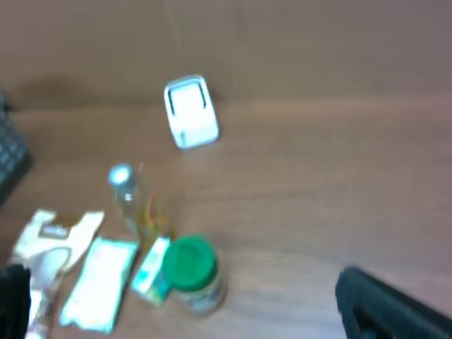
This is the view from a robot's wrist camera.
Am I, at my fingertips, closer than 53 cm to the jar? Return a boolean. true
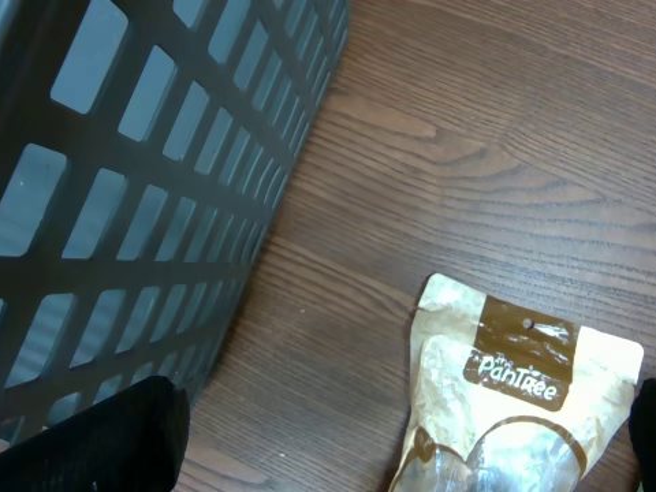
Am I, at my fingertips, closer than 20 cm to the dark grey slatted basket at pixel [105, 178]? Return a boolean. true
